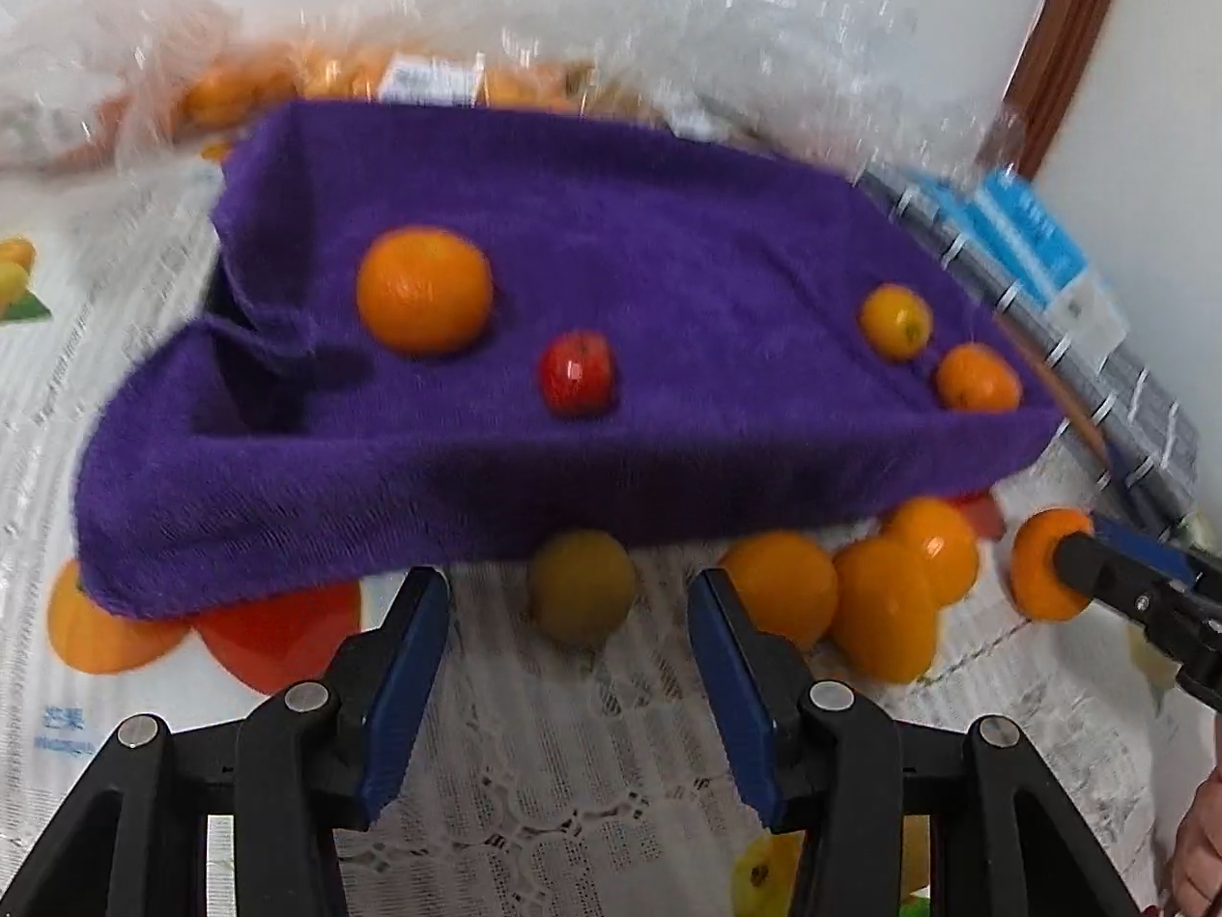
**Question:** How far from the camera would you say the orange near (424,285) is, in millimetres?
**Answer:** Its depth is about 156 mm.

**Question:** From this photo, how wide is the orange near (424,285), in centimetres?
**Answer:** It's about 3.9 cm across.

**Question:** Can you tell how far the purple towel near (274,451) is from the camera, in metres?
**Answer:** Roughly 0.102 m from the viewpoint.

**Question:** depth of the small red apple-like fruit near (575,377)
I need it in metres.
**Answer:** Estimated at 0.160 m.

